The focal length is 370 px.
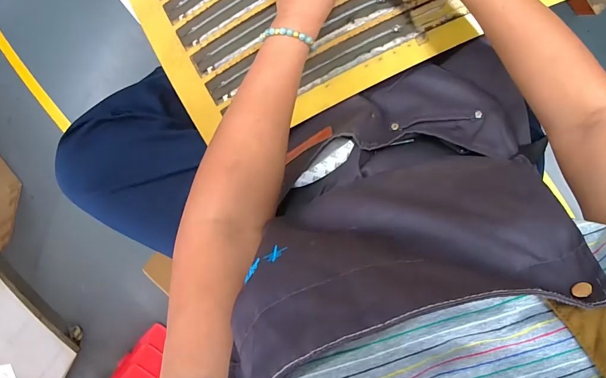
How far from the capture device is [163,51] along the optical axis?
1.388 feet

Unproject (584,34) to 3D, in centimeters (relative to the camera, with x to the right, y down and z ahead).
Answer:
(91.0, -51.3, 85.9)

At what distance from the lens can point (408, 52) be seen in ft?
1.309

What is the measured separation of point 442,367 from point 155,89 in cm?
48.6

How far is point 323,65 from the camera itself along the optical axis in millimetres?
419

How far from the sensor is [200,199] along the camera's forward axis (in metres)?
0.296

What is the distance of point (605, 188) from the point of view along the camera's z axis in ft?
0.676

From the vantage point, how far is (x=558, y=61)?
239 millimetres

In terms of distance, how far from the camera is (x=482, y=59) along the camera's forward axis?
1.283 feet

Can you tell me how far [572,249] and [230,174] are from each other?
256 mm

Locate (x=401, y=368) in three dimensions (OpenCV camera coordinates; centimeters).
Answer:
(5.0, 9.8, 17.6)

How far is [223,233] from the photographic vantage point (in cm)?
28.4

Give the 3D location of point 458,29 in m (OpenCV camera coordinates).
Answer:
(0.183, -0.194, 0.382)

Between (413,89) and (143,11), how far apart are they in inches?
14.28

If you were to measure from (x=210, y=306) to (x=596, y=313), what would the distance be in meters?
0.244

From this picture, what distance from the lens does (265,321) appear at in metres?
0.187

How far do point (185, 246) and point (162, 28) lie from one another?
29.4 cm
